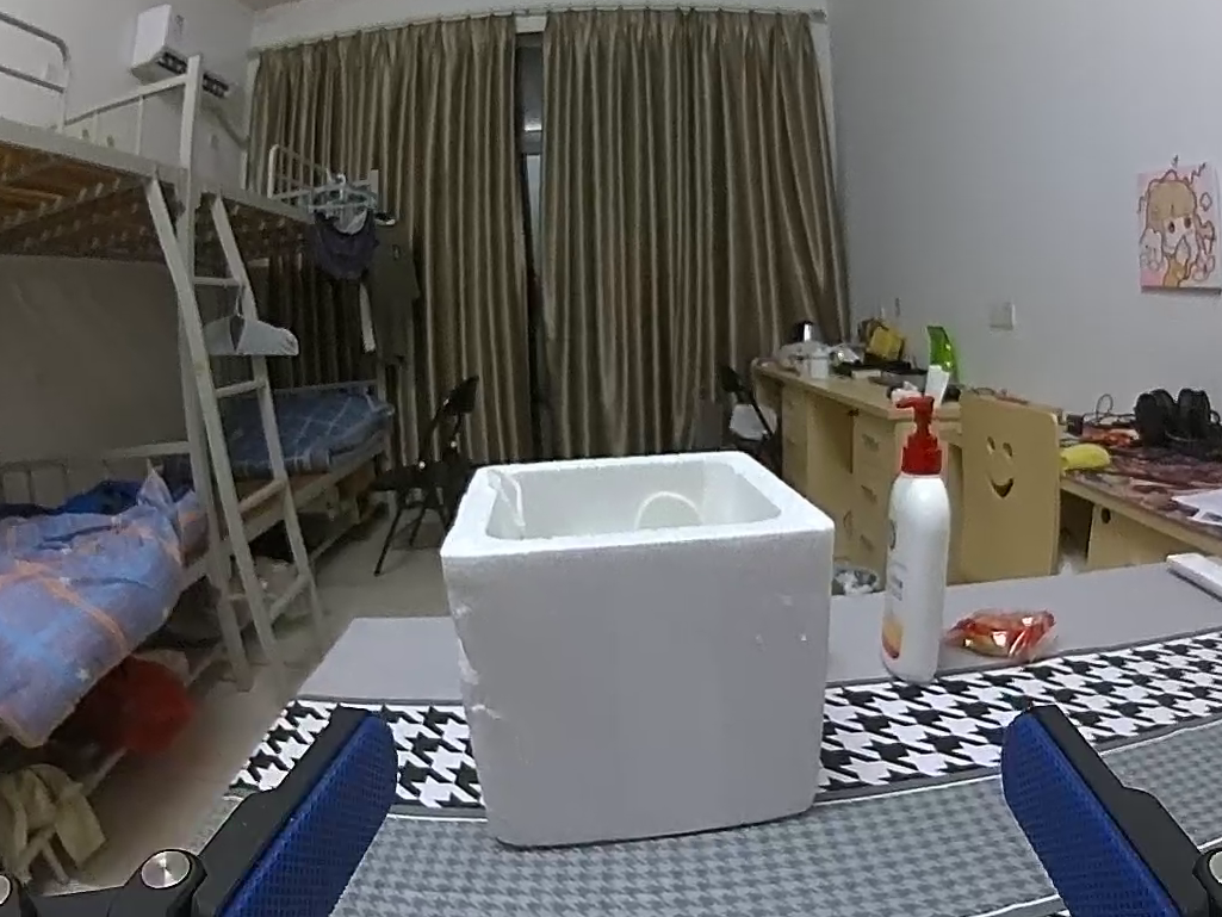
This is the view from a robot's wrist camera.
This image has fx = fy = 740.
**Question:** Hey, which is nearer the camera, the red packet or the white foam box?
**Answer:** the white foam box

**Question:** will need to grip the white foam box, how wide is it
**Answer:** approximately 167 mm

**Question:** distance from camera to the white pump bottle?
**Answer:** approximately 473 mm

